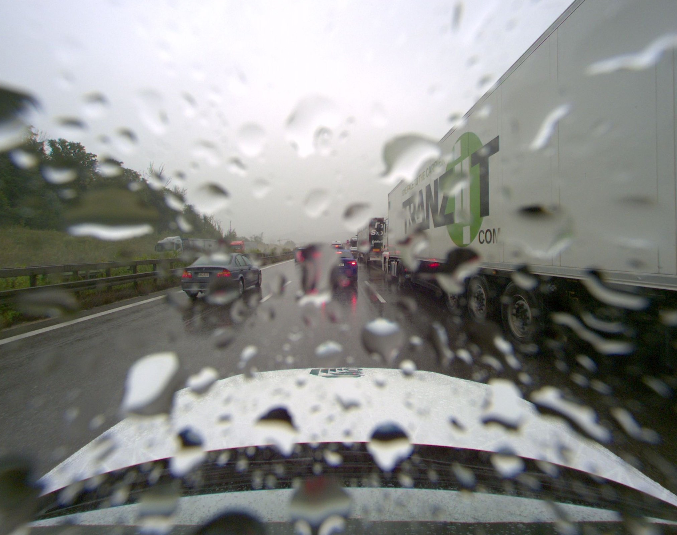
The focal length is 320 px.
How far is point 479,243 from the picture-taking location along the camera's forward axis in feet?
18.5

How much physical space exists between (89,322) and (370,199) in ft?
71.3

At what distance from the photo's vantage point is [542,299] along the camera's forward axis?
416 centimetres

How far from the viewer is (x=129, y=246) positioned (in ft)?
174

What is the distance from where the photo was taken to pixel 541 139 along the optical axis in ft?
12.6

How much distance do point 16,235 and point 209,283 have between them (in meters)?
45.9

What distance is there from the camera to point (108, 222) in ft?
249

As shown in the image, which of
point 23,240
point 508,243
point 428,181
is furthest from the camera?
point 23,240

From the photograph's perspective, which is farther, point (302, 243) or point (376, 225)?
point (302, 243)

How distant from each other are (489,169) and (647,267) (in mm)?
2976

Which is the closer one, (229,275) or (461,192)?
(461,192)

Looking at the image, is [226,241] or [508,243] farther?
[226,241]

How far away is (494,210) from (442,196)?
2.68 m

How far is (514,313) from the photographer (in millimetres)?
4807

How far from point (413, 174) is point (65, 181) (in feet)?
323

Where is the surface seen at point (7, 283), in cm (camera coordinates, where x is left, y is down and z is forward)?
(782, 35, 756)

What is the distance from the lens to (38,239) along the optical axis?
39432 millimetres

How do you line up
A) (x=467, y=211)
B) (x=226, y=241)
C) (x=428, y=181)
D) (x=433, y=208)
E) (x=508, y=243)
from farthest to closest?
1. (x=226, y=241)
2. (x=428, y=181)
3. (x=433, y=208)
4. (x=467, y=211)
5. (x=508, y=243)

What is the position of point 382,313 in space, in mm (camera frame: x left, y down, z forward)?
(-3611, 3599, 26604)

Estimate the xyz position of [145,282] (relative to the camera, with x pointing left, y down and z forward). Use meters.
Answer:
(7.77, 0.55, 13.00)

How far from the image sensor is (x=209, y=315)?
9418 mm

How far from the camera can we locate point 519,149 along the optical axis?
14.2 ft

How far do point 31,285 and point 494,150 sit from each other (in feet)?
37.1
